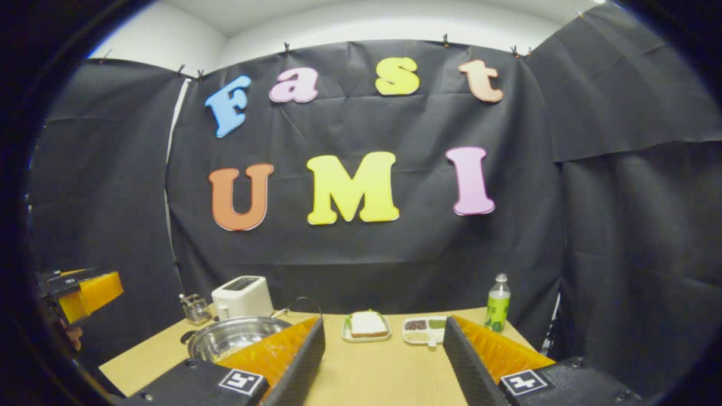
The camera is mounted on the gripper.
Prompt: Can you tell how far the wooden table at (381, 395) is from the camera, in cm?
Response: Approximately 35.2 centimetres.

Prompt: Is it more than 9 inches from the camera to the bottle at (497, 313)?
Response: Yes.

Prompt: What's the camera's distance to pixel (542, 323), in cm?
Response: Approximately 78.9 centimetres.

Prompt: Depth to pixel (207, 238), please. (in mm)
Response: Approximately 920 millimetres.

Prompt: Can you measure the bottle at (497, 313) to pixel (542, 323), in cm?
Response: Approximately 65.3 centimetres.

